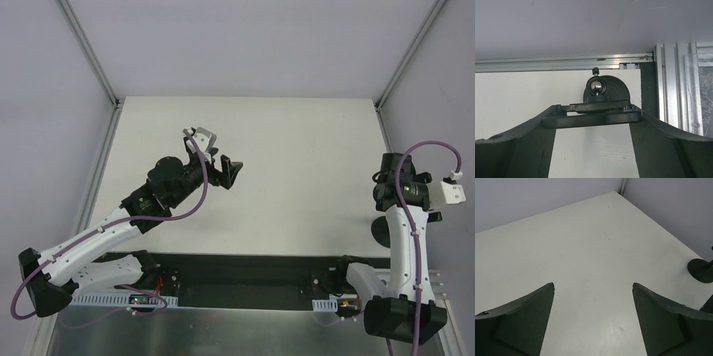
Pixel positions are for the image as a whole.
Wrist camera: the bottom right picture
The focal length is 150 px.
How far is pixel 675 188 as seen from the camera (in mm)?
645

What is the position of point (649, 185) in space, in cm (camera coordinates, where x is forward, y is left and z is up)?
(73.0, -27.8, 42.2)

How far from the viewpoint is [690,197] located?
615mm

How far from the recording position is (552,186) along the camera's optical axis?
0.60 metres

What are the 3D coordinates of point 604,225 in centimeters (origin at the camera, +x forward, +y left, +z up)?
(66.2, -4.5, 19.9)

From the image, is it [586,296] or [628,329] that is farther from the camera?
[586,296]

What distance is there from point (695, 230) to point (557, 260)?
2.037 ft

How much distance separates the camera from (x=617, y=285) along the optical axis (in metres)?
0.50

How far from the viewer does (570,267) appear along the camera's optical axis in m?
0.51

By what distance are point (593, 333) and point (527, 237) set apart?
0.43m

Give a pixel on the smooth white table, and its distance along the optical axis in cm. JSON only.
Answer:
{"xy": [586, 233], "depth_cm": 61.8}

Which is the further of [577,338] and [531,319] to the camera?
[577,338]

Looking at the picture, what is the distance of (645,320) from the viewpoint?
0.365 feet

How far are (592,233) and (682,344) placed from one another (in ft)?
1.93

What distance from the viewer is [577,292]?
0.47 m

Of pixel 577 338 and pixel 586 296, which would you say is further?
pixel 586 296

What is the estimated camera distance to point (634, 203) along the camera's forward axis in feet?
2.79

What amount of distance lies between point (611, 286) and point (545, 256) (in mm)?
259
